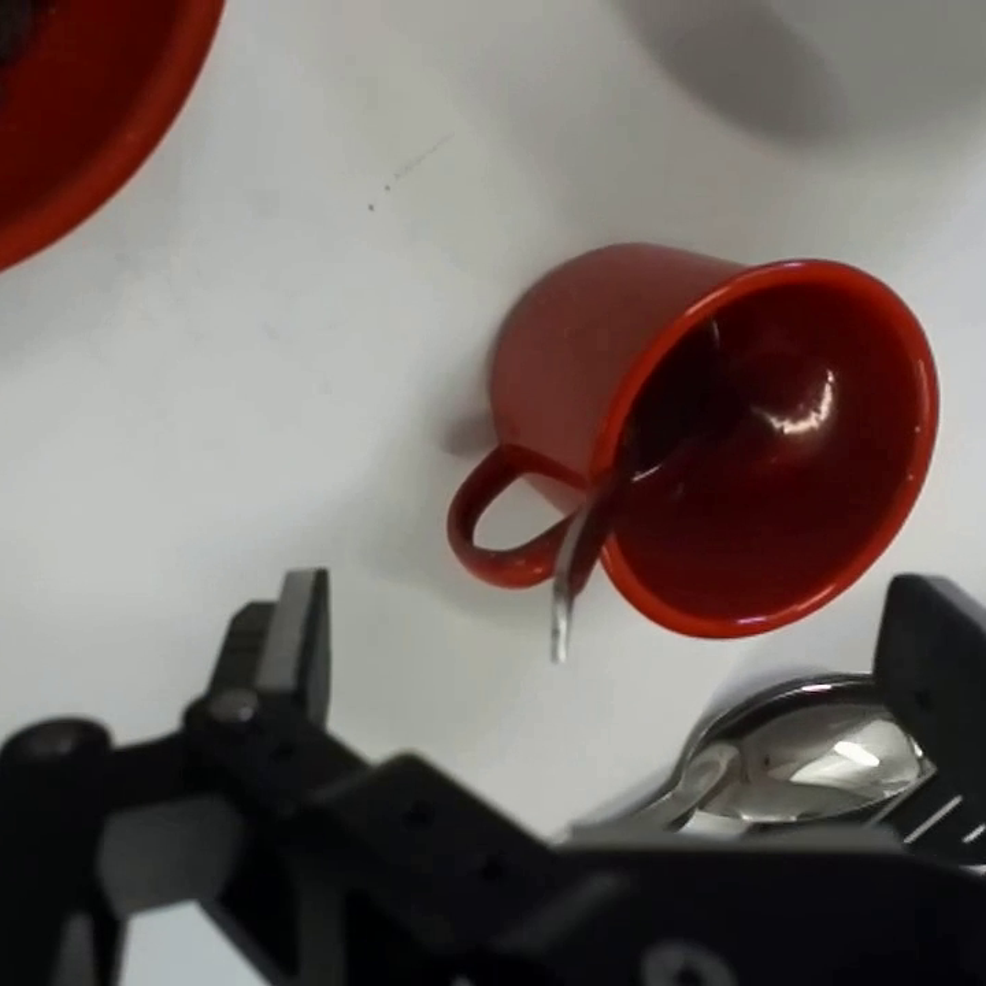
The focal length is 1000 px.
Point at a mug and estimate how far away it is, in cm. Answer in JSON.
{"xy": [712, 385], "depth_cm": 28.4}
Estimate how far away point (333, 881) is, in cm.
9.4
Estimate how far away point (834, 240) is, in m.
0.309
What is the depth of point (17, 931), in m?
0.083
